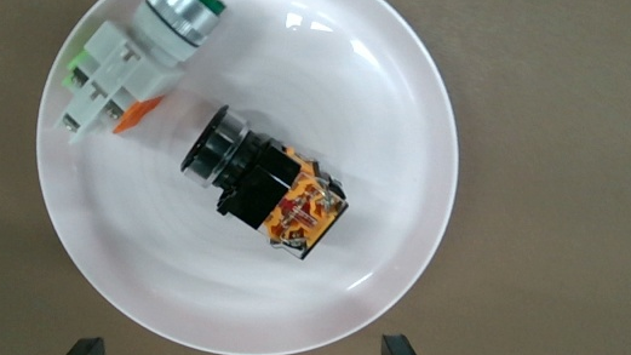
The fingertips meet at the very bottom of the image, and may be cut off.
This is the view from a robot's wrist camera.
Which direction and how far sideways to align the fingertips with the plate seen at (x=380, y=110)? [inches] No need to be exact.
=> Right: 2 inches
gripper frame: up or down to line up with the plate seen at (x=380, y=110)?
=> Up
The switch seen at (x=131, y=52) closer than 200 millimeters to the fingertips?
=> Yes
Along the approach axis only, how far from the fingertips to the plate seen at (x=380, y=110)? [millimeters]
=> 52 millimeters
